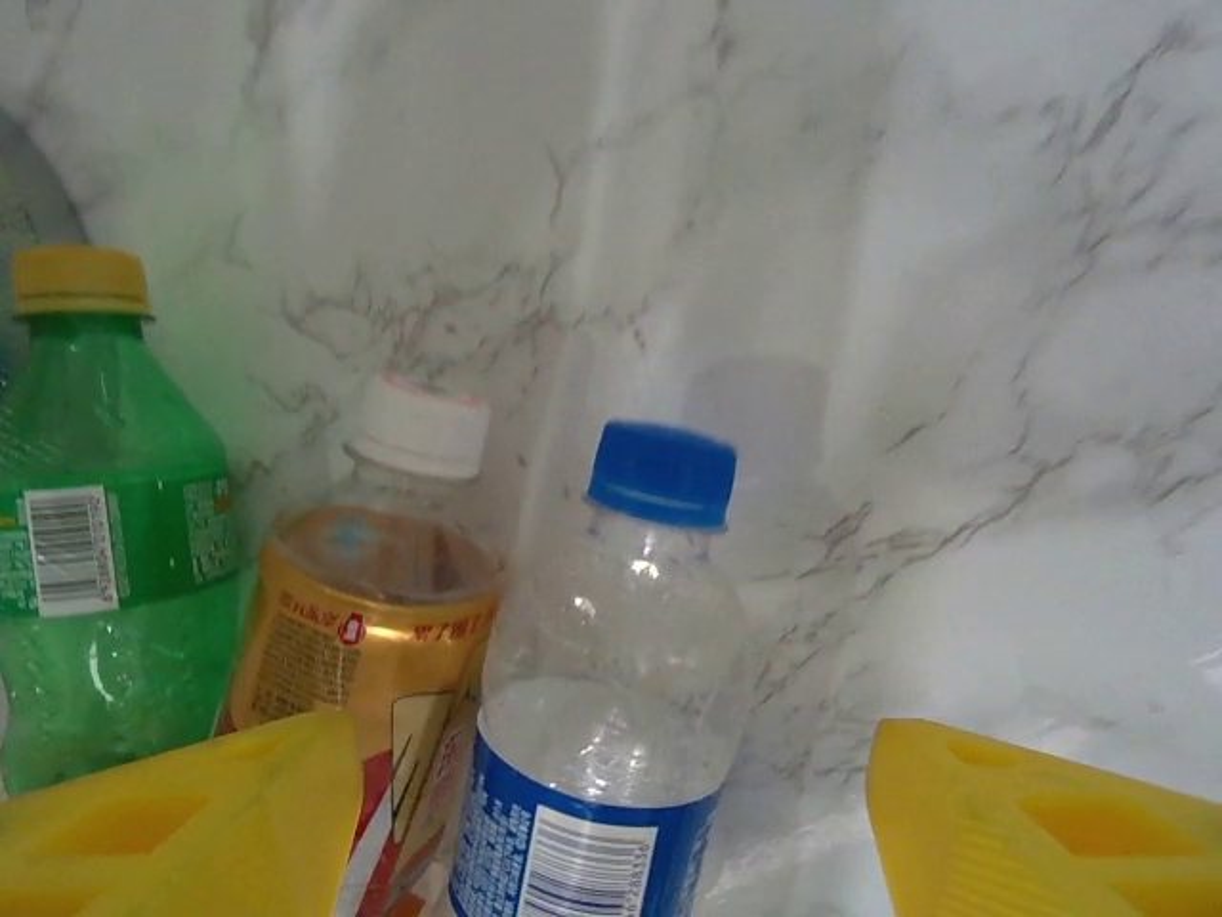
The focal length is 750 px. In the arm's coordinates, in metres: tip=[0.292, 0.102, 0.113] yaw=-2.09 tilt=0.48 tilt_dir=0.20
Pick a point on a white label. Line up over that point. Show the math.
White label: at (65, 520)
Spot straight below the gripper: (747, 581)
Gap right in the picture ≈ -0.155 m
Gap up in the picture ≈ 0.016 m
Picture right, in the arm's axes = (cos(yaw), sin(yaw)) = (cos(-2.09), sin(-2.09)) = (-0.496, -0.868)
Picture up, in the arm's axes = (-sin(yaw), cos(yaw)) = (0.868, -0.496)
Move = gap right × picture right + gap up × picture up = -0.155 × (-0.496, -0.868) + 0.016 × (0.868, -0.496) = (0.091, 0.127) m
Target = tip + move = (0.292, 0.102) + (0.091, 0.127) = (0.383, 0.229) m
Distance to move = √(0.091² + 0.127²) = 0.156 m
Lined up to begin with (within 0.02 m)? 0.156 ≥ 0.02, so no
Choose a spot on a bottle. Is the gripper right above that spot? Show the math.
Bottle: at (617, 669)
Spot straight below the gripper: (747, 581)
Gap right in the picture ≈ -0.018 m
Gap up in the picture ≈ -0.009 m
Picture right, in the arm's axes = (cos(yaw), sin(yaw)) = (cos(-2.09), sin(-2.09)) = (-0.496, -0.868)
Picture up, in the arm's axes = (-sin(yaw), cos(yaw)) = (0.868, -0.496)
Move = gap right × picture right + gap up × picture up = -0.018 × (-0.496, -0.868) + (-0.009) × (0.868, -0.496) = (0.001, 0.020) m
Target = tip + move = (0.292, 0.102) + (0.001, 0.020) = (0.293, 0.122) m
Distance to move = √(0.001² + 0.020²) = 0.02002 m
Lined up (within 0.02 m)? 0.02002 ≥ 0.02, so no
